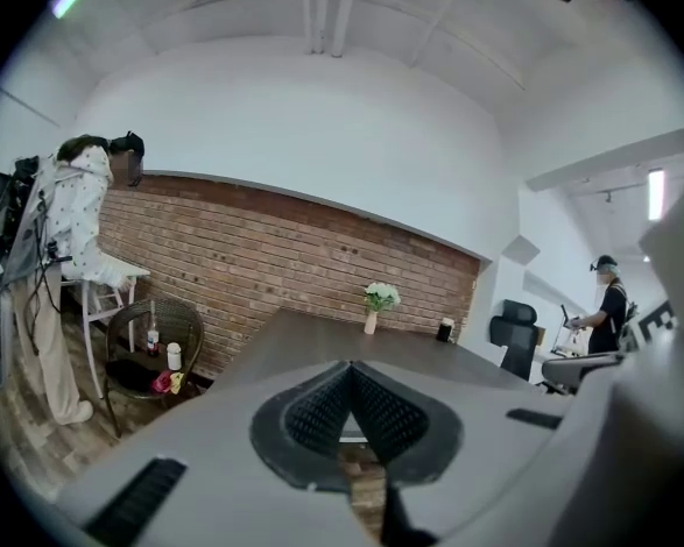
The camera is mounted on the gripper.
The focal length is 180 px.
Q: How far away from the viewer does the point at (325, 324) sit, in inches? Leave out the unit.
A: 36.7
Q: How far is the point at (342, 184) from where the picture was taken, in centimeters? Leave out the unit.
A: 91.6
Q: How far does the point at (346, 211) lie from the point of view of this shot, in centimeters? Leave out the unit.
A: 106.3
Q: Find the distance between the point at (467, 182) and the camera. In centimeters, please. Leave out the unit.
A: 103.2
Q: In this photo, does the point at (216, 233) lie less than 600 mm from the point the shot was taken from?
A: Nope
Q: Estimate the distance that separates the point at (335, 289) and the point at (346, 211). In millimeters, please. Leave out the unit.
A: 493
